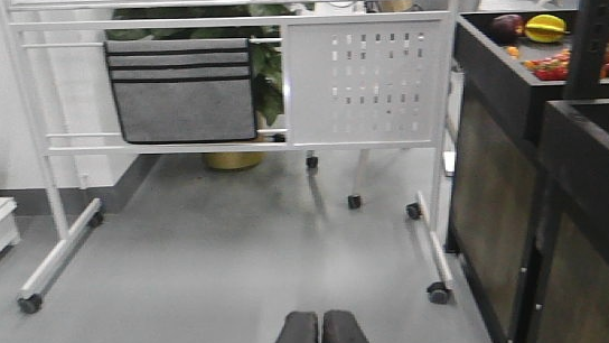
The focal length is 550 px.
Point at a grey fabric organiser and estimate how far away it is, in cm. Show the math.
Pixel: (183, 91)
Edge pixels: (113, 92), (250, 89)
Span in the image = √((250 − 113)² + (92 − 89)²) = 137 px
True span ≈ 40.3 cm
Distance = focal length × true span / span in the image = 550 × 40.3 / 137 = 161.8 cm
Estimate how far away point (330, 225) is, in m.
2.102
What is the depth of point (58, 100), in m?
1.990
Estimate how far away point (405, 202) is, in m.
2.269
